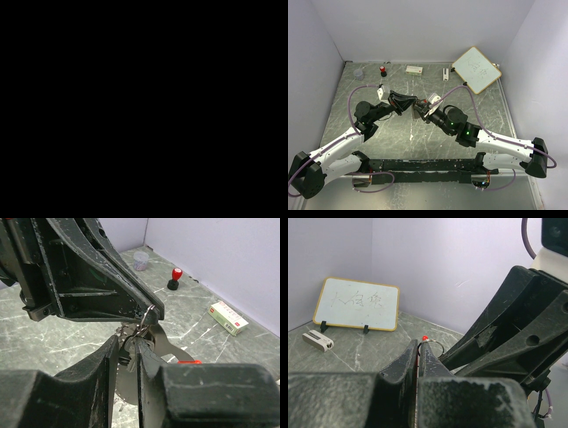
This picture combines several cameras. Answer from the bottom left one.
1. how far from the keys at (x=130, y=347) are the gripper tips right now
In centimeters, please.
approximately 1.0 cm
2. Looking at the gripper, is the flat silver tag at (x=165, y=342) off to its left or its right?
right
